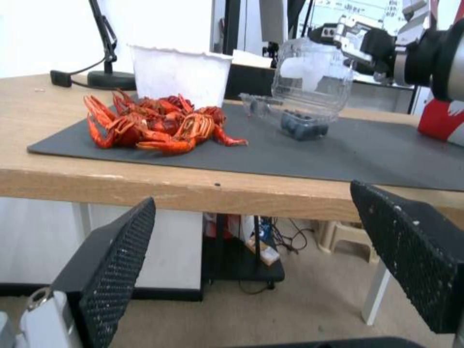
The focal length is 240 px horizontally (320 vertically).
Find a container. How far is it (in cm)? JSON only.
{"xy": [166, 71], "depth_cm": 43.9}
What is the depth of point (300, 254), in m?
1.480
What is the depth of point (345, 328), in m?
1.094
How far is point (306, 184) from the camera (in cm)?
26.0
